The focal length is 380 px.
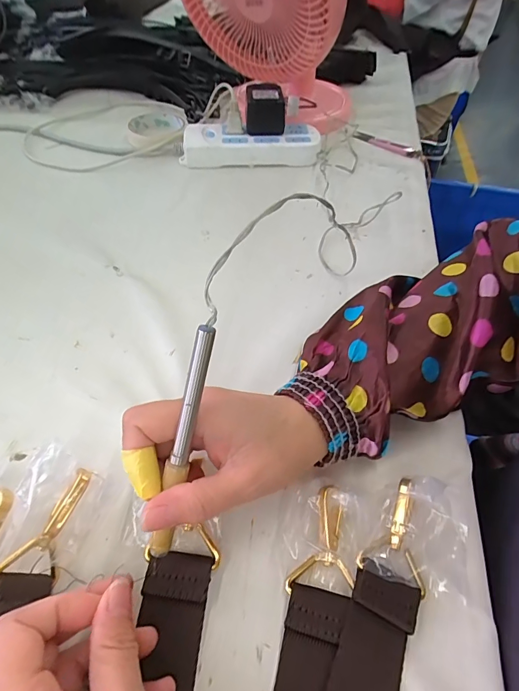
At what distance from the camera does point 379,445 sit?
9.29 inches

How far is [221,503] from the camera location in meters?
0.188

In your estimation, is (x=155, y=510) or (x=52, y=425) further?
(x=52, y=425)

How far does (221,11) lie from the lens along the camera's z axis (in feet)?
1.742

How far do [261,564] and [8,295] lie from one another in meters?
0.319

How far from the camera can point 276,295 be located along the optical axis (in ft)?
1.208

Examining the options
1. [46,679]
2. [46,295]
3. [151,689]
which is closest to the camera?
[46,679]

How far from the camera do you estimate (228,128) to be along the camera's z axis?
1.714 feet

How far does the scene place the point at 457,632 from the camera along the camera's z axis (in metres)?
0.205

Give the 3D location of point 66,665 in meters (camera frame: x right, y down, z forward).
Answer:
(-0.090, 0.149, 0.179)

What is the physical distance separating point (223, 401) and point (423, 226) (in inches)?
13.68

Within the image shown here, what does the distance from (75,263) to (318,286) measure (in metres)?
0.240

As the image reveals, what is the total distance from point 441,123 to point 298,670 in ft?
4.717

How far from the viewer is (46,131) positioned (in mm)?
558

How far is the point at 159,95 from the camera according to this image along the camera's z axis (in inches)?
25.04

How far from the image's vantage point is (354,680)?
0.187 metres

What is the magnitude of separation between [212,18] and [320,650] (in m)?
0.712

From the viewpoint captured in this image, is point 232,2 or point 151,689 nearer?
point 151,689

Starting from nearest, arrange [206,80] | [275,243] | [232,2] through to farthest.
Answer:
[275,243]
[232,2]
[206,80]

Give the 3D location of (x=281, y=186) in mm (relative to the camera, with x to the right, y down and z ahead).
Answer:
(30, -220, 530)

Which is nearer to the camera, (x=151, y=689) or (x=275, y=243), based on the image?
(x=151, y=689)

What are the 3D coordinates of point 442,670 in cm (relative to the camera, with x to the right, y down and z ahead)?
(9.3, 16.5, 19.5)
